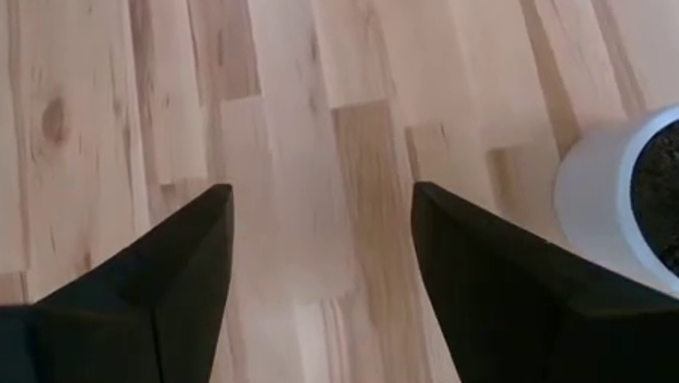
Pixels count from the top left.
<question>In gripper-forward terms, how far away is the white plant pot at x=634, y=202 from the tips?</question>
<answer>106 millimeters forward.</answer>
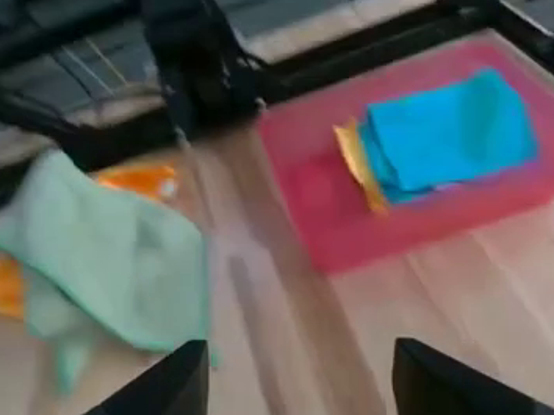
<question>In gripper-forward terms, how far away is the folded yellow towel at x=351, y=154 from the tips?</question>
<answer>438 millimeters forward.</answer>
